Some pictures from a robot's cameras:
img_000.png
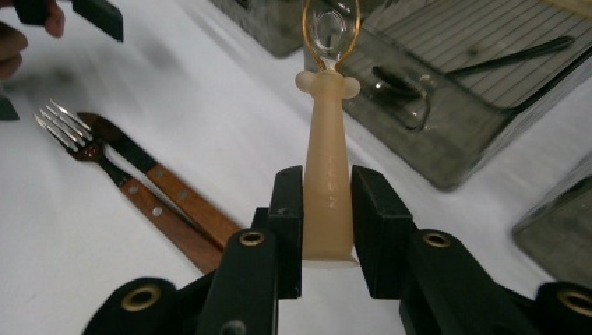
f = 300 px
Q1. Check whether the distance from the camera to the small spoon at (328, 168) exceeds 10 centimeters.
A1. no

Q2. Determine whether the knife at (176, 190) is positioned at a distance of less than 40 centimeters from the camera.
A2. yes

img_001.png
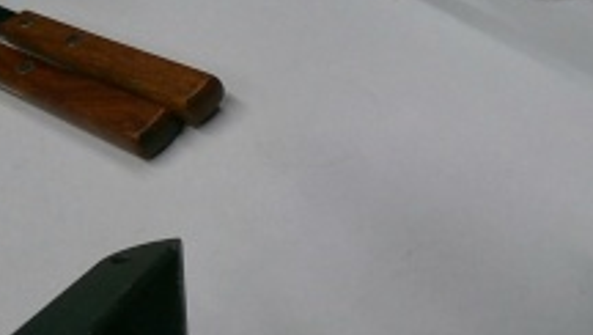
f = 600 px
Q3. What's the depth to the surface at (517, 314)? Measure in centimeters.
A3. Its depth is about 13 centimeters.

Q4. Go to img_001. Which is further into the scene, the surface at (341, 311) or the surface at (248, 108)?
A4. The surface at (248, 108) is further.

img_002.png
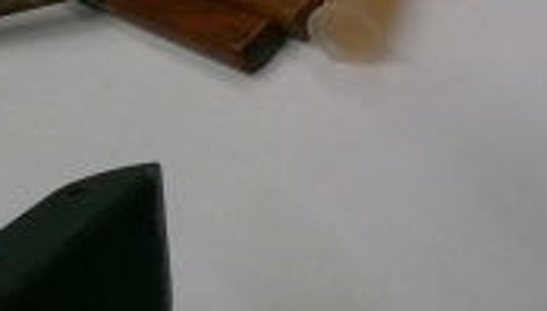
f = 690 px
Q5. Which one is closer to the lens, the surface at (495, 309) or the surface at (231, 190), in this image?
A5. The surface at (495, 309) is in front.

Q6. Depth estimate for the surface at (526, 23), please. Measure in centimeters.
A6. It's about 18 centimeters away.

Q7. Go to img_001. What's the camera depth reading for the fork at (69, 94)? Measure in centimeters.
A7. Around 19 centimeters.

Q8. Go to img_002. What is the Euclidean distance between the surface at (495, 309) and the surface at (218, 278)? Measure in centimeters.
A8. Around 6 centimeters.

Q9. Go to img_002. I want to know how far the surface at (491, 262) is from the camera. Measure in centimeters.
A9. It's roughly 14 centimeters from the lens.

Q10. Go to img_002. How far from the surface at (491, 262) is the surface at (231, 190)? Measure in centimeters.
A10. It comes to 7 centimeters.

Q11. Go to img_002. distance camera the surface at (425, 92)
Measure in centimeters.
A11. The surface at (425, 92) sits about 17 centimeters away.

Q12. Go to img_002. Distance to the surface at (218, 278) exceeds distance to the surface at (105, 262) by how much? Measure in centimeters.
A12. It's 8 centimeters farther away.

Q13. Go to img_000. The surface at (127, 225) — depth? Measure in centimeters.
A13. About 20 centimeters from the camera.

